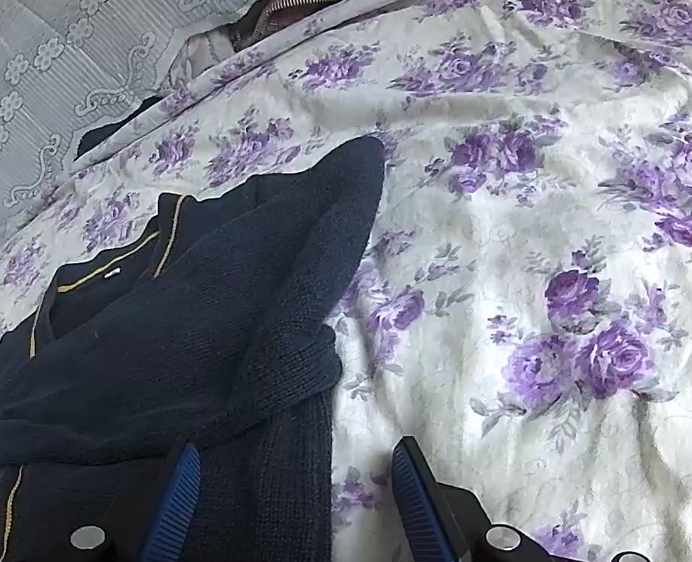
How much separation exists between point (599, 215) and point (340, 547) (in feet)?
0.412

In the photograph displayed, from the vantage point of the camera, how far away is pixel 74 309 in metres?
0.288

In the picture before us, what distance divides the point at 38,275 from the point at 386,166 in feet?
1.263

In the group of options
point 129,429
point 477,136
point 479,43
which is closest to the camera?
point 129,429

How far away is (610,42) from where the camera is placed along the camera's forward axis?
7.71 inches

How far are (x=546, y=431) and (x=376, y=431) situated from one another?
0.046 m

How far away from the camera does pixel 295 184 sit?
0.217 meters

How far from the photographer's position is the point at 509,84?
0.219 metres

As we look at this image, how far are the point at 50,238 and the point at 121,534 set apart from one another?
0.471 meters

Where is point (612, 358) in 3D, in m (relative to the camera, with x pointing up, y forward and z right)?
(-0.017, 0.101, 0.067)

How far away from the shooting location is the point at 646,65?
0.171 m

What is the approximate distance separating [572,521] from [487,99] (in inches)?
7.36

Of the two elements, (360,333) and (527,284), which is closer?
(527,284)

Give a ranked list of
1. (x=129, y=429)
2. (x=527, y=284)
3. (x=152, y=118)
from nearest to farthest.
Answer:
(x=527, y=284), (x=129, y=429), (x=152, y=118)

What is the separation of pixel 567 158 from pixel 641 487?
124 millimetres

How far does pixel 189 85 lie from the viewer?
1.298ft

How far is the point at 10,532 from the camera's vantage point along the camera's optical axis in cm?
14.4

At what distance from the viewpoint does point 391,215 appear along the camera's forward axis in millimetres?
199

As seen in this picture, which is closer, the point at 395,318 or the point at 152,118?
the point at 395,318

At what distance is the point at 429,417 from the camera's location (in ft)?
0.380

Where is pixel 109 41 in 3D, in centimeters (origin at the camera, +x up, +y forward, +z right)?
(32.1, 48.8, -29.3)

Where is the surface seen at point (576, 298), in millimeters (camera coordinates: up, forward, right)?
(-3, 119, 65)

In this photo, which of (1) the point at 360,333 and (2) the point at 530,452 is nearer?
(2) the point at 530,452
